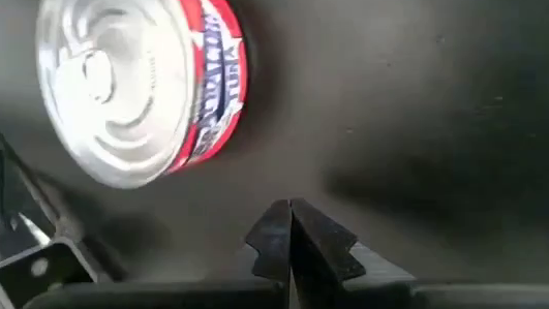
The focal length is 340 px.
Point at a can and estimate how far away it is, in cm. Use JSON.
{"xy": [141, 47], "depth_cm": 10.6}
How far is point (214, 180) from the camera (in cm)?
15.2
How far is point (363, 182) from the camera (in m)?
0.117
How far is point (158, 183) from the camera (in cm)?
17.2
